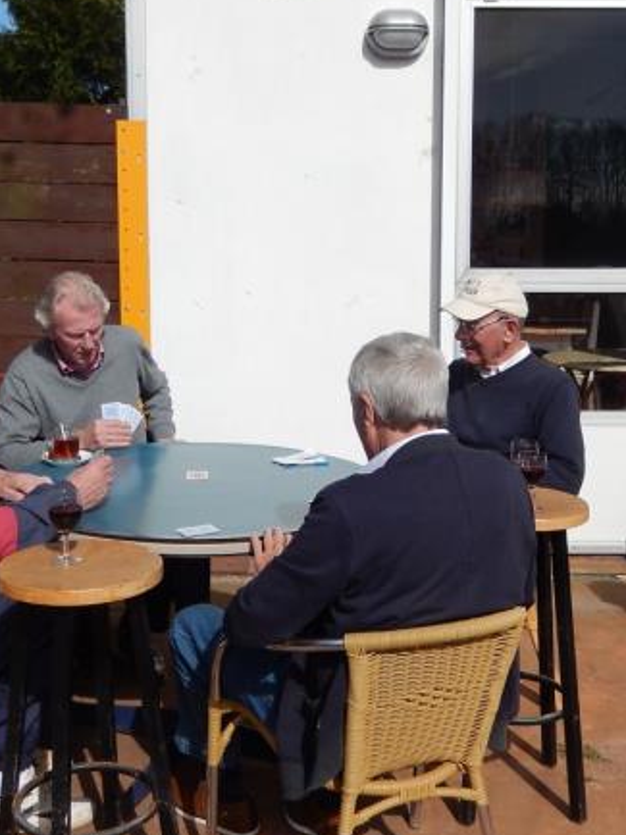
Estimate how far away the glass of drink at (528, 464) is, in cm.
291.2
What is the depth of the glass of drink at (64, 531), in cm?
241.2
